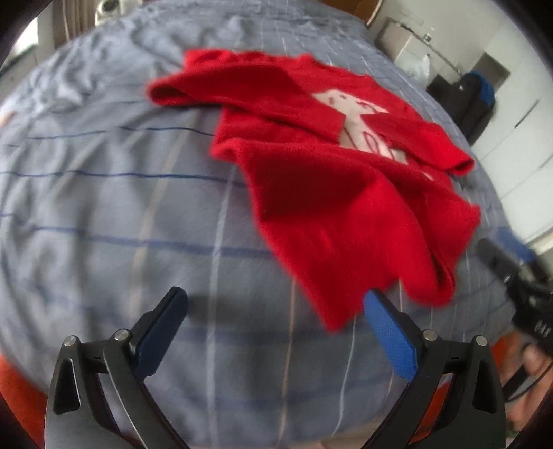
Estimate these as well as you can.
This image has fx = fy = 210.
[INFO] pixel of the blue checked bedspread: <104, 207>
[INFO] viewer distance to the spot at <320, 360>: 123 millimeters
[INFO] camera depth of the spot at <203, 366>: 105 millimeters
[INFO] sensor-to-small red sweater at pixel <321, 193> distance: 140 millimeters
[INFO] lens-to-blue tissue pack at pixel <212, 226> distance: can't see any blue tissue pack
